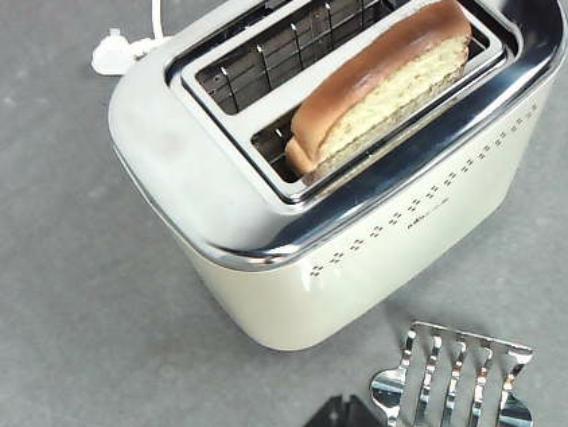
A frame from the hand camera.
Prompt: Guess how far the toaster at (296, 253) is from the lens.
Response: 12 inches from the camera.

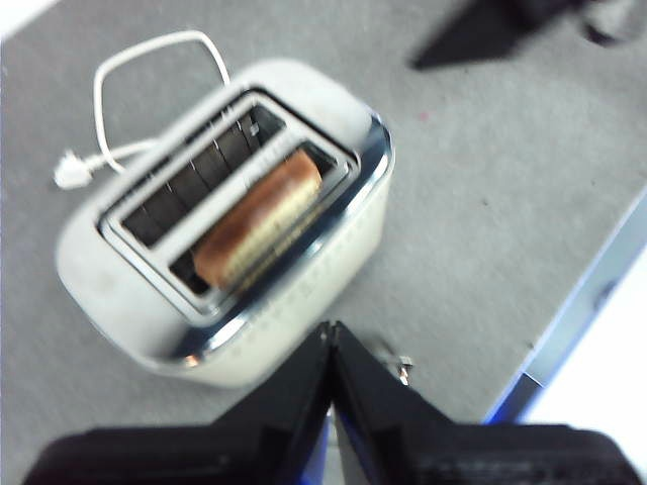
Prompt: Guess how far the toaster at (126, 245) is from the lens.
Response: 12 inches from the camera.

